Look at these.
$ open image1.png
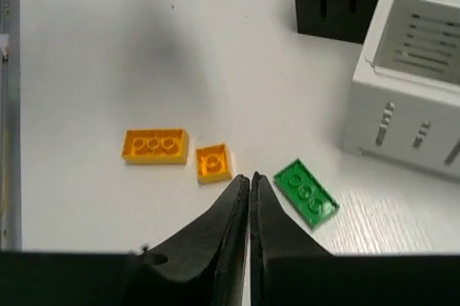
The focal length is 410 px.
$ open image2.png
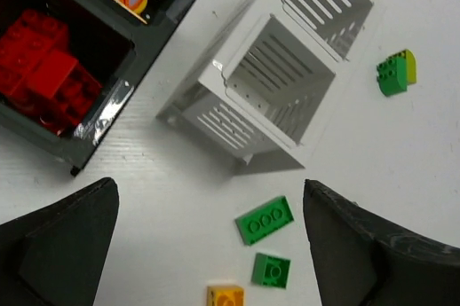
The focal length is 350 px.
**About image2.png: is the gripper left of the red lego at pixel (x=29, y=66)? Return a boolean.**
False

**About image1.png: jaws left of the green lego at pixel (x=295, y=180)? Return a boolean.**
True

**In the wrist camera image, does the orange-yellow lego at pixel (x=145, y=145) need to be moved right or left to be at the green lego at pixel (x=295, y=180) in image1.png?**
right

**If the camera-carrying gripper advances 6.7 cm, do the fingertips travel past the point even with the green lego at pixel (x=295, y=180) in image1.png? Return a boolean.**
False

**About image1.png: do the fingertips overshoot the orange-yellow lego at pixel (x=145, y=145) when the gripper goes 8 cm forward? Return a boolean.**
False

